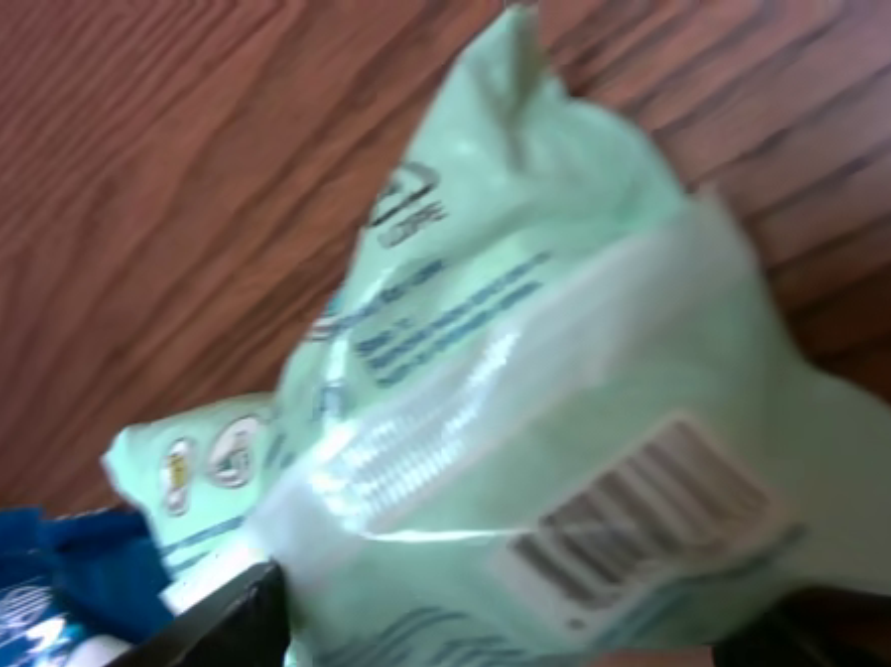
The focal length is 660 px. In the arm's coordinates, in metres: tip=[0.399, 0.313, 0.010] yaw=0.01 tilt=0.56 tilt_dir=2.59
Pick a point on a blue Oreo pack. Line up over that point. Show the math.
Blue Oreo pack: at (29, 587)
Spot straight below the gripper: (498, 599)
Offset right in the picture ≈ -0.089 m
Offset up in the picture ≈ -0.012 m
Picture right, in the arm's axes = (cos(yaw), sin(yaw)) = (cos(0.01), sin(0.01)) = (1.000, 0.010)
Picture up, in the arm's axes = (-sin(yaw), cos(yaw)) = (-0.010, 1.000)
Move = offset right × picture right + offset up × picture up = -0.089 × (1.000, 0.010) + (-0.012) × (-0.010, 1.000) = (-0.089, -0.013) m
Target = tip + move = (0.399, 0.313) + (-0.089, -0.013) = (0.310, 0.300) m
Length of the move = √((-0.089)² + (-0.013)²) = 0.090 m
Lined up before moving (within 0.02 m)? 0.090 ≥ 0.02, so no
